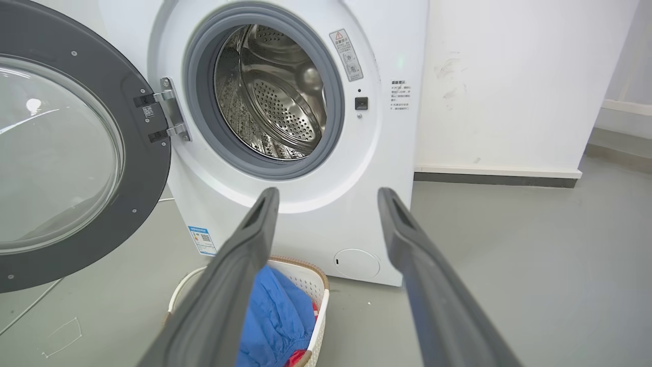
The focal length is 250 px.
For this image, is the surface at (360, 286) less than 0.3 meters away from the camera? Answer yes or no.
no
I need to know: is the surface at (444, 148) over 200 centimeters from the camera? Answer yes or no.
no
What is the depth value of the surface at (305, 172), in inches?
Close to 21.5 inches.
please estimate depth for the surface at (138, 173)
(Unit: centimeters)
Depth: 50.9 centimeters.
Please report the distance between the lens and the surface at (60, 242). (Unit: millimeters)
435 millimeters, roughly.
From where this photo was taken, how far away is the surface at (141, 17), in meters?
Its depth is about 0.457 meters.
